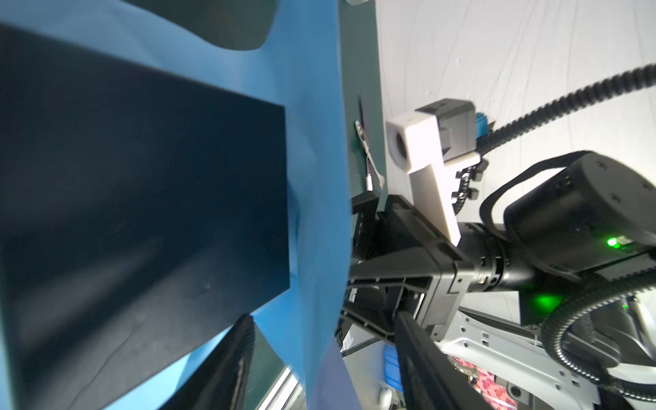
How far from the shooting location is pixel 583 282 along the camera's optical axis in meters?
0.154

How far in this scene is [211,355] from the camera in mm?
70

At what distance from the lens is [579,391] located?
0.286 m

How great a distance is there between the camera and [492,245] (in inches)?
7.02

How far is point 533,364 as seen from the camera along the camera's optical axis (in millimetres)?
317

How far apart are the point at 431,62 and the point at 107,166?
0.593m

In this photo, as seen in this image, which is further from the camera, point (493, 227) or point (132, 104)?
point (493, 227)

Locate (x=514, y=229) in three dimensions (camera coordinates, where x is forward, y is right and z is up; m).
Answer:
(0.170, 0.141, -0.022)

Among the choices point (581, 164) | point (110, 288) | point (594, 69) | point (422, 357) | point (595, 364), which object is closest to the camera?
point (422, 357)

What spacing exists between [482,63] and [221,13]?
50.4 cm

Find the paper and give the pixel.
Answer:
[320,159]

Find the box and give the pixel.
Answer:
[142, 212]

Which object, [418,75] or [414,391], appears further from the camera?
[418,75]

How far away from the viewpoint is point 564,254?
14.7 centimetres

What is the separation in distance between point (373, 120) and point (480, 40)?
0.248m

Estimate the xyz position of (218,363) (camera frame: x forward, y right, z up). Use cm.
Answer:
(6.7, -3.1, -4.5)

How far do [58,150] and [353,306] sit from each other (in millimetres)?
161

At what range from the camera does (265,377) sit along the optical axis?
0.871 ft

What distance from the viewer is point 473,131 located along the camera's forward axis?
0.436 feet
